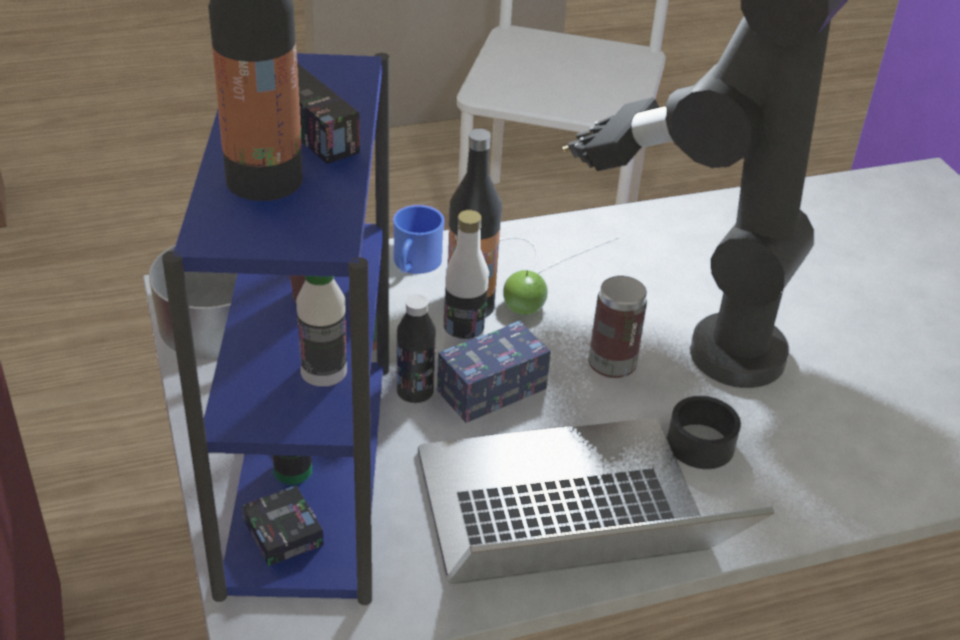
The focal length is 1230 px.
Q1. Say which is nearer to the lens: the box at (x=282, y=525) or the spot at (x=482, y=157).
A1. box at (x=282, y=525)

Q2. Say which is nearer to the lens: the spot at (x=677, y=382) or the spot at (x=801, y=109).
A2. spot at (x=801, y=109)

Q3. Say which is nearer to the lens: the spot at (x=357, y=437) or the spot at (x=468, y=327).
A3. spot at (x=357, y=437)

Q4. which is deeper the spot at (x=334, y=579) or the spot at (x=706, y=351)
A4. spot at (x=706, y=351)

